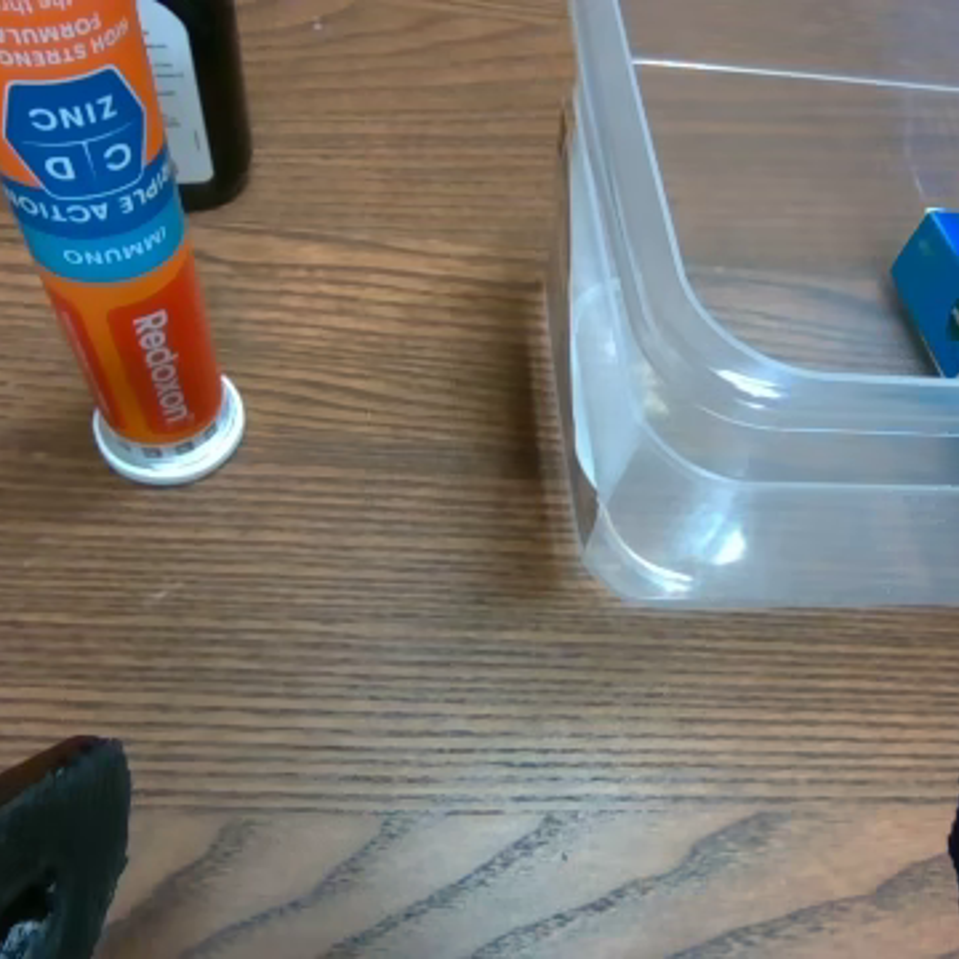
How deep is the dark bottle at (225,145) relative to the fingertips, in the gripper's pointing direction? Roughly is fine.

approx. 18 centimetres

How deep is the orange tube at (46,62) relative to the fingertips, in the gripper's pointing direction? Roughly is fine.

approx. 6 centimetres

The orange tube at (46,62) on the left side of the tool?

yes

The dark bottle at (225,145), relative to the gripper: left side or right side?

left

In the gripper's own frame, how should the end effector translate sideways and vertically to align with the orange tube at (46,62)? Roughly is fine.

7 centimetres left / 7 centimetres up

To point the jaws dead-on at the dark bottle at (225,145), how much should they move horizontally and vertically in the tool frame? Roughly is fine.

9 centimetres left / 5 centimetres up

